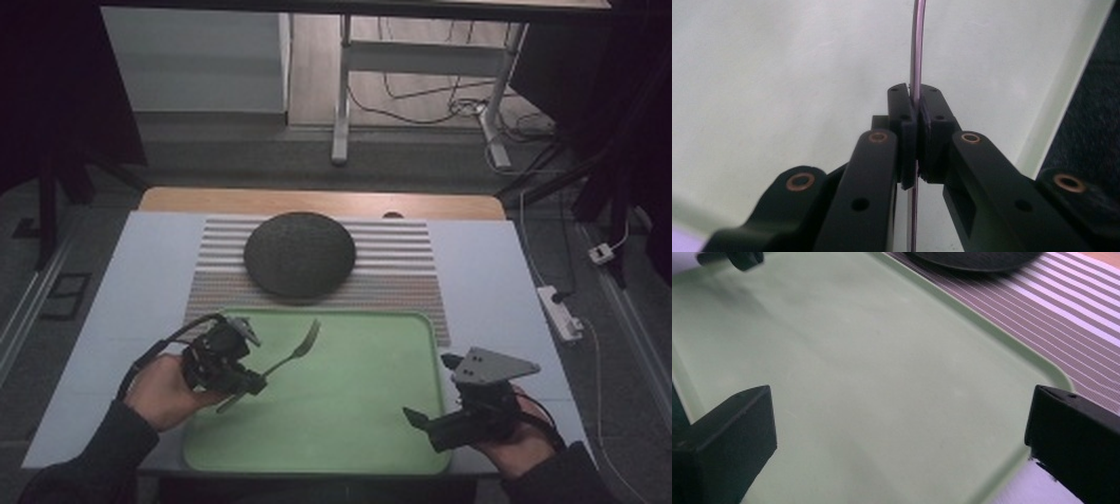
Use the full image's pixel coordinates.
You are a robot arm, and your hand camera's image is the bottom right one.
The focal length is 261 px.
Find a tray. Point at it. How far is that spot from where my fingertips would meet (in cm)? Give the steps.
Where the fingertips would meet: pixel (896, 394), depth: about 11.2 cm
Tray: pixel (860, 368), depth: about 23.7 cm
Ahead = object depth - fingertip depth = 23.7 - 11.2 = 12.5 cm
Right of the fingertips: about -2.2 cm
Down from the fingertips: about -1.7 cm
Distance = sqrt(ahead^2 + right^2 + down^2) = sqrt(12.5^2 + (-2.2)^2 + (-1.7)^2) = 12.8 cm
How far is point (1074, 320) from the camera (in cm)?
28.0
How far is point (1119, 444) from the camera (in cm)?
6.3
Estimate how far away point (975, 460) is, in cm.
18.9
